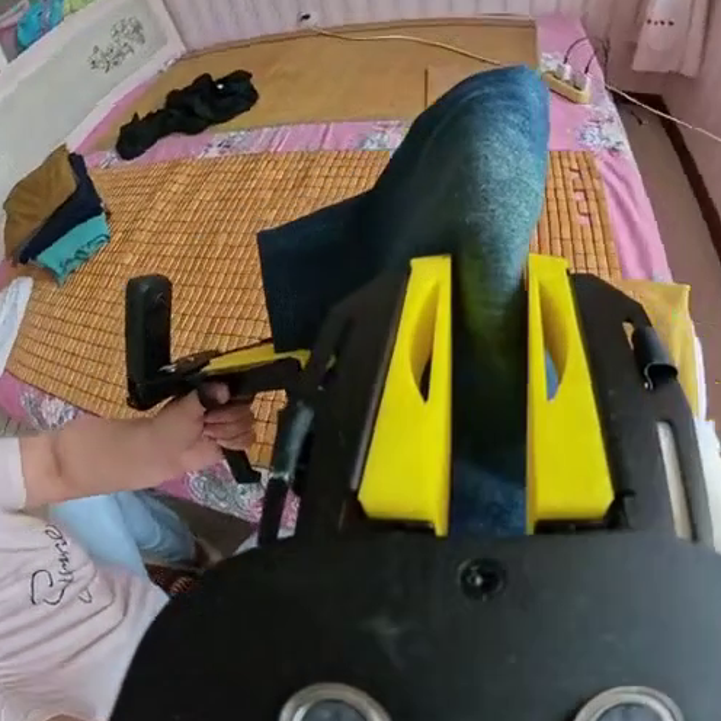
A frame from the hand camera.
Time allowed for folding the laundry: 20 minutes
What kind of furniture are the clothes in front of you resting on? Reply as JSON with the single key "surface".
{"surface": "bed"}
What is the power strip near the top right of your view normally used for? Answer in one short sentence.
It is used to plug several electrical devices into one outlet.
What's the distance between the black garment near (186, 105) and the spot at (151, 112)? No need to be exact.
0.2 meters
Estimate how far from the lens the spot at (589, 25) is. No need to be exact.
1.3 meters
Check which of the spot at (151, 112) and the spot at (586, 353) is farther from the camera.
the spot at (151, 112)
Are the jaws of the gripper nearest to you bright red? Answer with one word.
No
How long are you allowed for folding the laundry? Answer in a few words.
20 minutes
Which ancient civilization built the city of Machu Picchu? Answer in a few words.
The Inca civilization
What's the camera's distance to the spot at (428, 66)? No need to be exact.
1.3 meters
